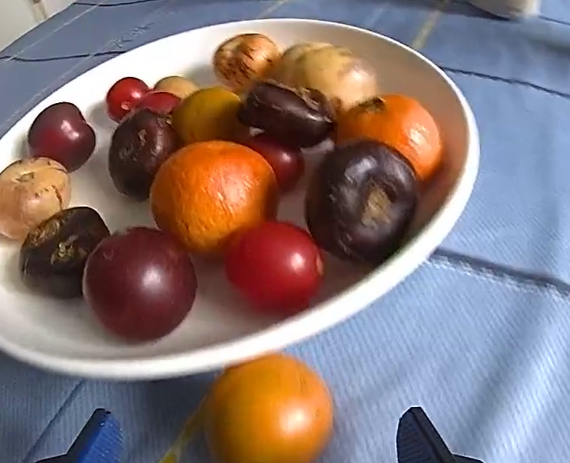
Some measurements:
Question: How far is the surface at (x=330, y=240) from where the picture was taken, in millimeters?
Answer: 143 millimeters

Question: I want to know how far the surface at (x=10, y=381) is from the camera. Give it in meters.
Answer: 0.164 meters

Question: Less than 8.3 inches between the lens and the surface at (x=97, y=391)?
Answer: yep

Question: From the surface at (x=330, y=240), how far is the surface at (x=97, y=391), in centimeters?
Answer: 10.3 centimeters

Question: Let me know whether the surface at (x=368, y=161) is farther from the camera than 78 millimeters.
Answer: yep

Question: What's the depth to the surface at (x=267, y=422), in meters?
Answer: 0.109 meters

